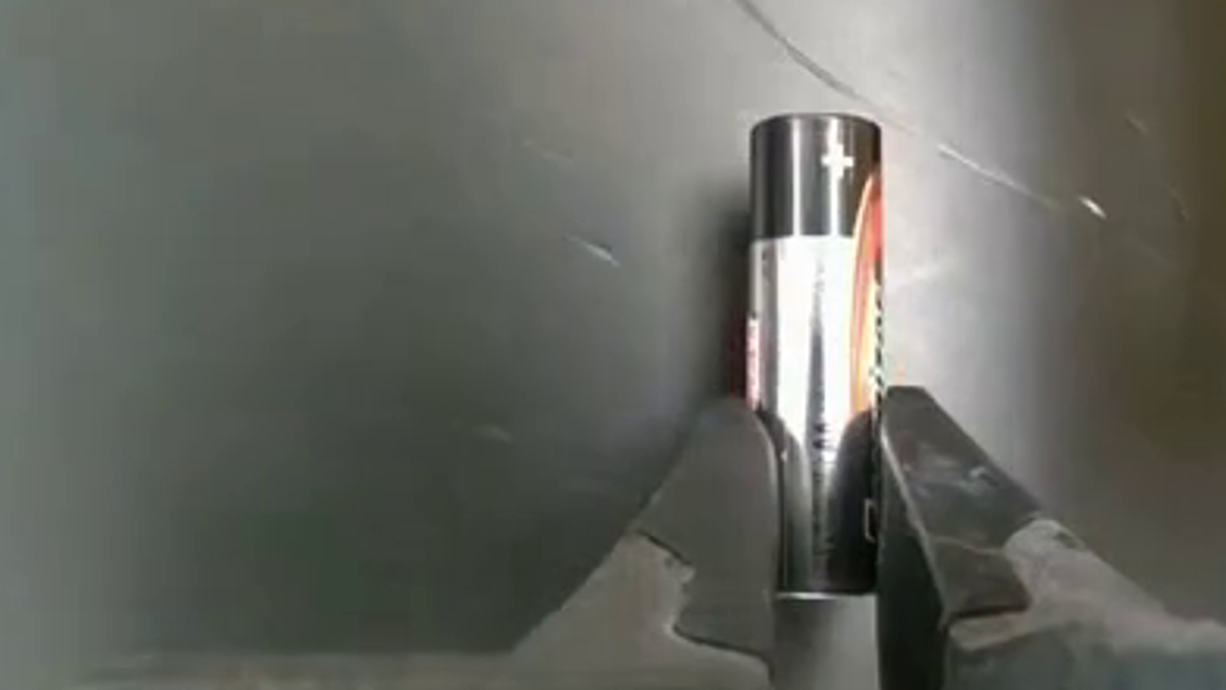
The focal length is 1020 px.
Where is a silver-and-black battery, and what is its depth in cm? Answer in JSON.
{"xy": [819, 152], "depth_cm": 10.6}
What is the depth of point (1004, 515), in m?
0.08
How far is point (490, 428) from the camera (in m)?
0.12
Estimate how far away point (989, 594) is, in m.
0.07
